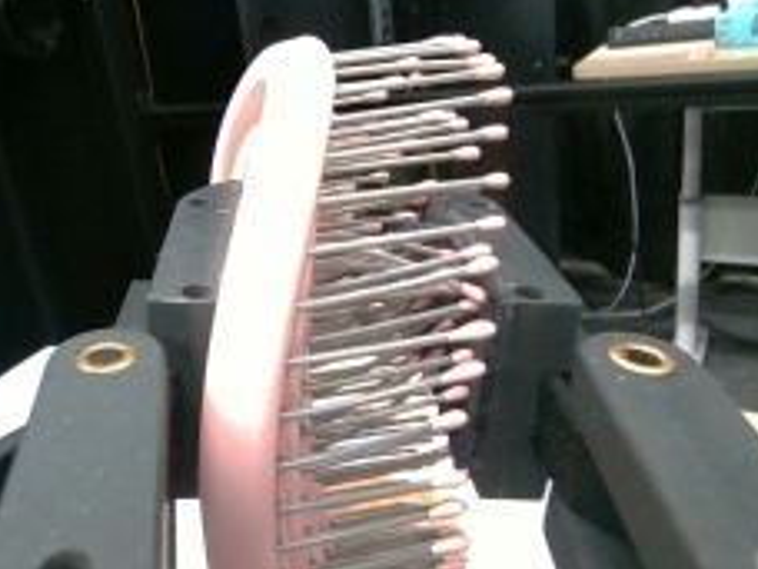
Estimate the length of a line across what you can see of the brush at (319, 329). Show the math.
True size ≈ 3.2 cm
Endpoints: (216, 324), (491, 338)
Size in the image = √((491 − 216)² + (338 − 324)²) = 275 px
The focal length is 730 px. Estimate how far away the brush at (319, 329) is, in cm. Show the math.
Depth = focal length × true size / size in the image = 730 × 3.2 / 275 = 8.5 cm
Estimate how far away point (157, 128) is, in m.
1.51
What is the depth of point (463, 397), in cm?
8.5
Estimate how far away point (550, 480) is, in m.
0.08
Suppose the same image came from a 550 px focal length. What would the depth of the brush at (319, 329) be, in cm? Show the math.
Depth = focal length × true size / size in the image = 550 × 3.2 / 275 = 6.4 cm
